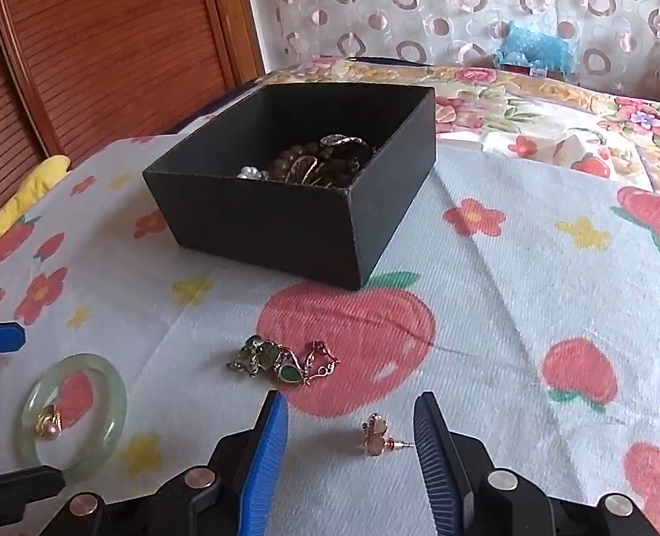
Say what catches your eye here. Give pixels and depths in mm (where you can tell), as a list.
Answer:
- bed (540,105): 952 mm
- gold stud earring (379,435): 126 mm
- necklace (284,361)
- box (297,192): 158 mm
- bangle (73,418)
- flowered cloth (579,334): 147 mm

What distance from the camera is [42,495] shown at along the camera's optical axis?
0.361 ft

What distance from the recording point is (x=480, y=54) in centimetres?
168.0

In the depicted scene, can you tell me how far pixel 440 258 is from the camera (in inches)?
7.62

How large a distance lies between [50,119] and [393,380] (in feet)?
3.22

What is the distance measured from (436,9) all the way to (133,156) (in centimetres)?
182.4

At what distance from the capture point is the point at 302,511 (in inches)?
4.63

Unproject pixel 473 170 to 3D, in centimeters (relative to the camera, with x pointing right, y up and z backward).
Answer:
(9.4, 6.7, -24.9)

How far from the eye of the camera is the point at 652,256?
0.17 metres

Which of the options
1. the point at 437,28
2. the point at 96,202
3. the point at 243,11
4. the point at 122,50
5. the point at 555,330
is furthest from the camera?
the point at 243,11

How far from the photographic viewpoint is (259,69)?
7.120ft

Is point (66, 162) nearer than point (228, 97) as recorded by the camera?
Yes

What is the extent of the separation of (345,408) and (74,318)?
0.592ft

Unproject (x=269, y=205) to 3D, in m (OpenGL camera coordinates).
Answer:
(-0.026, 0.027, -0.171)

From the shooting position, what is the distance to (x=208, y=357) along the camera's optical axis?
17.3 cm

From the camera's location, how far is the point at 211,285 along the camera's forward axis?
208 millimetres

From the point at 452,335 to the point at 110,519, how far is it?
14.2cm

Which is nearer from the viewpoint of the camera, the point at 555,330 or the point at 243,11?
the point at 555,330
